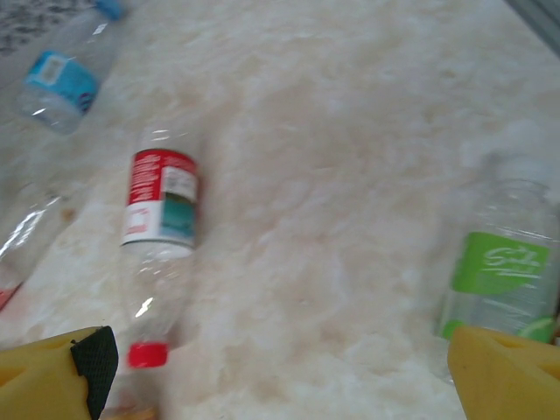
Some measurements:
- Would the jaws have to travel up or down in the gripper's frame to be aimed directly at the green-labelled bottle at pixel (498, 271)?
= down
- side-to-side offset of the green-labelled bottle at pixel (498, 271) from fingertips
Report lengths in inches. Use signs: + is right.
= +5.2
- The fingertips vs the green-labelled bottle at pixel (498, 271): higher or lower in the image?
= lower
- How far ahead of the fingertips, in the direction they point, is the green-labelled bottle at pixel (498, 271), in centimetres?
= 10.1
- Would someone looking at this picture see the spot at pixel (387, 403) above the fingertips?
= no
